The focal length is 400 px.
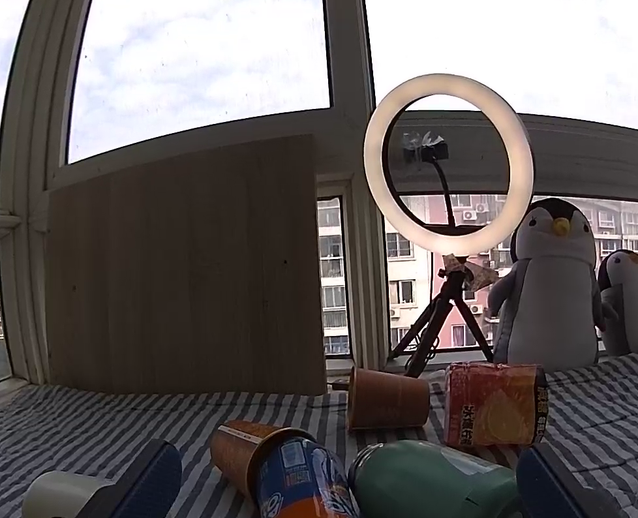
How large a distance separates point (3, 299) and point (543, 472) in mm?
975

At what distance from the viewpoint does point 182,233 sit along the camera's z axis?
635 mm

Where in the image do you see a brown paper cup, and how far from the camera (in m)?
[241, 453], 0.275 m

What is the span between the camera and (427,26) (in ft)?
2.250

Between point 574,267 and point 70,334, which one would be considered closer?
point 574,267

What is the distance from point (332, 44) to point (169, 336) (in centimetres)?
57.6

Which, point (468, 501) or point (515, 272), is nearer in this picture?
point (468, 501)

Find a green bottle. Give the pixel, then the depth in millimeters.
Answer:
[440, 511], 173 millimeters

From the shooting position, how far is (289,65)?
688 millimetres

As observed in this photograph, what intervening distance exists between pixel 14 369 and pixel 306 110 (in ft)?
2.683

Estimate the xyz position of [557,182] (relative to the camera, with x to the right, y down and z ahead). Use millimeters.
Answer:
(408, -150, 606)

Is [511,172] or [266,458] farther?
[511,172]

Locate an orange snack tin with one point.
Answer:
(496,413)

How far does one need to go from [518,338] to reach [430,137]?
34.3 cm

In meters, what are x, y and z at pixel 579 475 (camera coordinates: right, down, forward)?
(0.220, 0.174, 0.249)

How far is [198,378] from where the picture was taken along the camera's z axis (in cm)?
59.6

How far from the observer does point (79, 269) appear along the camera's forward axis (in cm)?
65.9

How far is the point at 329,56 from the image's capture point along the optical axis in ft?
2.182

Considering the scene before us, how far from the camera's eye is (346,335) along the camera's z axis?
70.4 cm

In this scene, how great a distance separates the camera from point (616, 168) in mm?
585
